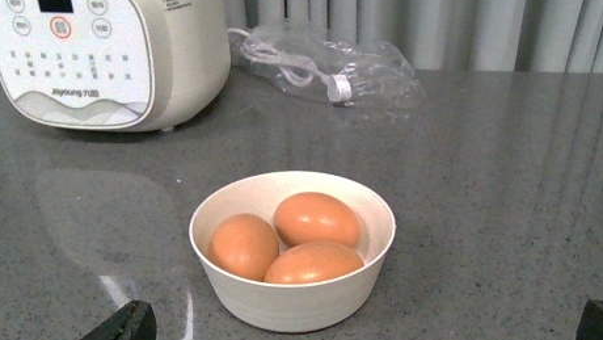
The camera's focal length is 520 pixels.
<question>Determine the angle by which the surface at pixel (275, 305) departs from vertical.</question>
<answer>15°.</answer>
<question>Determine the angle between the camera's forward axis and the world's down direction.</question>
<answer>62°.</answer>
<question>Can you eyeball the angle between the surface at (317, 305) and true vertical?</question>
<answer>15°.</answer>
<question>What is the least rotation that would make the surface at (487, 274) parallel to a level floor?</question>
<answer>0°.</answer>
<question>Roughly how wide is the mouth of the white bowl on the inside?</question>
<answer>11.1 centimetres.</answer>
